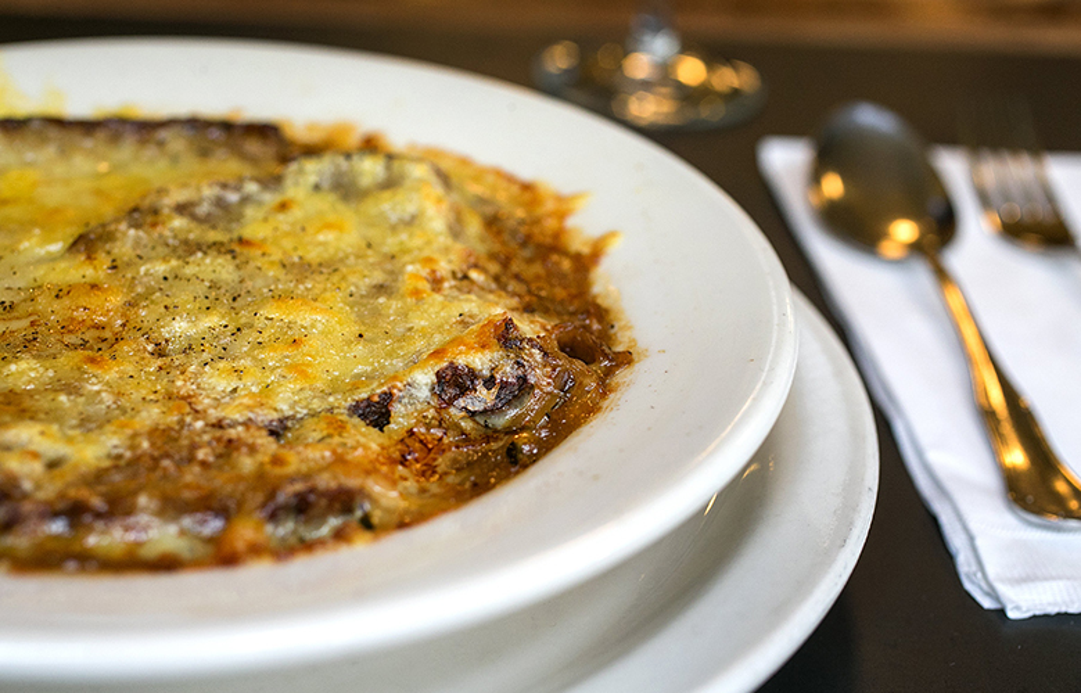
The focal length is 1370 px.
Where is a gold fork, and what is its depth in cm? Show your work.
Pixel: (1012, 173)
Opposite edges: (980, 100), (1044, 248)
Size in pixels = sqrt((1044 - 980)^2 + (248 - 100)^2) = 161 px
True size: about 4.9 cm
Depth = focal length * true size / size in pixels = 1370 * 4.9 / 161 = 41.7 cm
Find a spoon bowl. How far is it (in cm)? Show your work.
Pixel: (879, 183)
Opposite edges: (832, 118), (936, 247)
Size in pixels = sqrt((936 - 832)^2 + (247 - 118)^2) = 166 px
True size: about 4.8 cm
Depth = focal length * true size / size in pixels = 1370 * 4.8 / 166 = 39.6 cm
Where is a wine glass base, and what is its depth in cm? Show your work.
Pixel: (653, 86)
Opposite edges: (534, 69), (764, 100)
Size in pixels = sqrt((764 - 534)^2 + (100 - 69)^2) = 232 px
True size: about 8.0 cm
Depth = focal length * true size / size in pixels = 1370 * 8.0 / 232 = 47.2 cm
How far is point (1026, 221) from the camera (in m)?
0.397
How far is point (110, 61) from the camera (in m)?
0.358
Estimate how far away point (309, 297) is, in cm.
28.9
